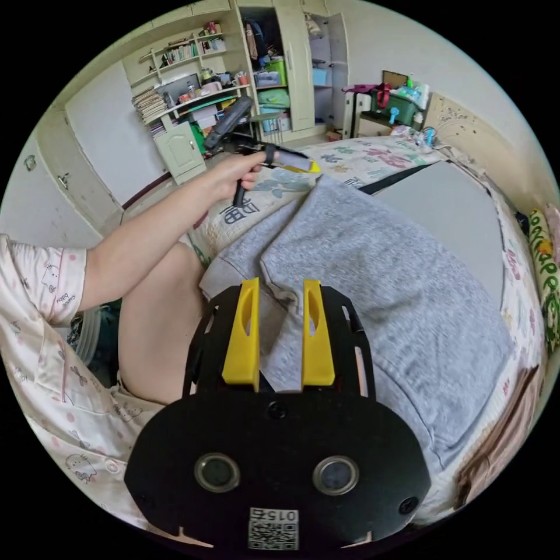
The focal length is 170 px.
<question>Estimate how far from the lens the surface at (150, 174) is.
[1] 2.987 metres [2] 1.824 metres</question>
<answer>[2] 1.824 metres</answer>
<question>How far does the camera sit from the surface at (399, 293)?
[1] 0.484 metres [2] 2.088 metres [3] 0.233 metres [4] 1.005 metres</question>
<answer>[3] 0.233 metres</answer>
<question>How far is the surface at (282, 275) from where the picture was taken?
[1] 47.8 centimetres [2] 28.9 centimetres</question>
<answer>[2] 28.9 centimetres</answer>
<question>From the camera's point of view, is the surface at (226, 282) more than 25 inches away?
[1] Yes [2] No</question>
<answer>[2] No</answer>
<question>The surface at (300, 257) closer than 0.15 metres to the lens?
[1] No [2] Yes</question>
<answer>[1] No</answer>
